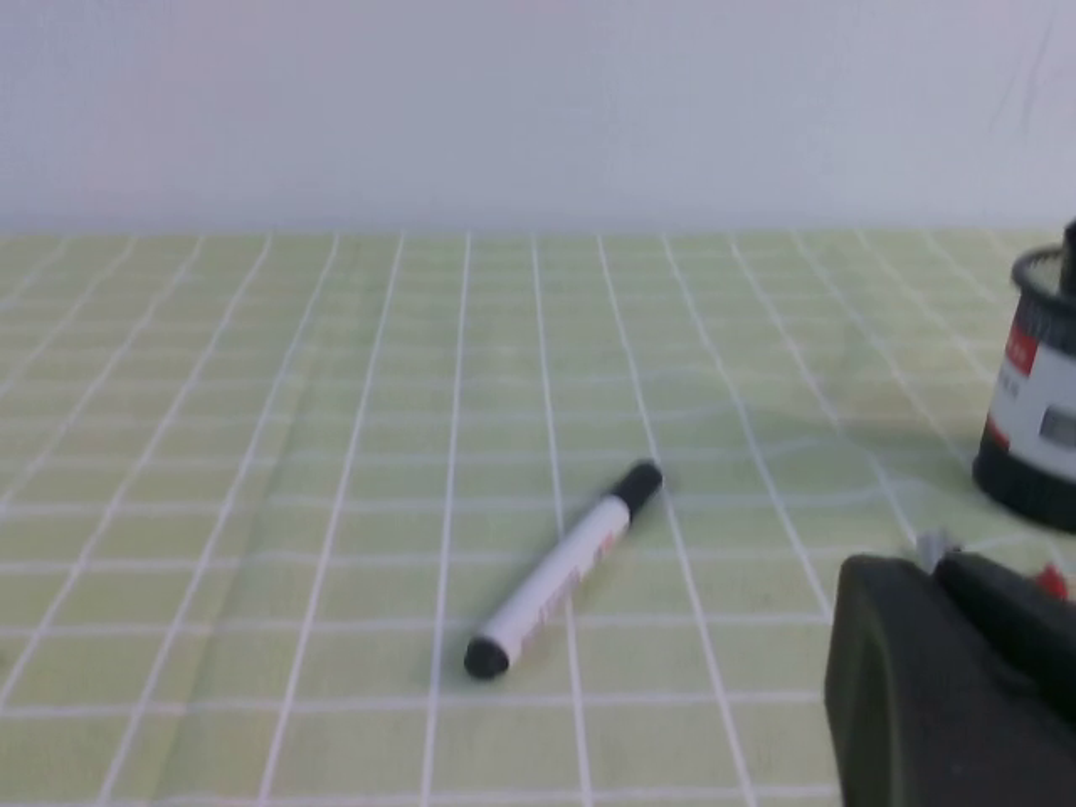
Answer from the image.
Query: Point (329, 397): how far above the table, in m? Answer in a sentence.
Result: Its height is 0.000 m.
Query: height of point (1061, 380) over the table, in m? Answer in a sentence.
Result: It's 0.064 m up.
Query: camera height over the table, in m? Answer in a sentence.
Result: It's 0.250 m up.
